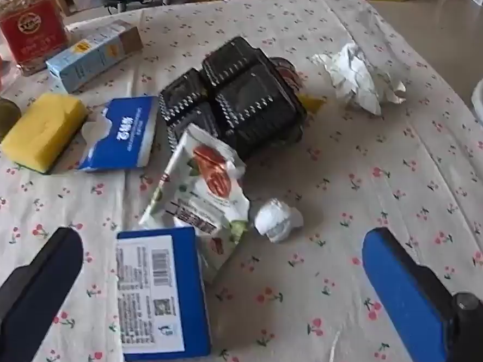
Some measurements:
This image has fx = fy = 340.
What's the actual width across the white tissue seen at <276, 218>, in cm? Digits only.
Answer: 3.2
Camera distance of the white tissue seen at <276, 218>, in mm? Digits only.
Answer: 243
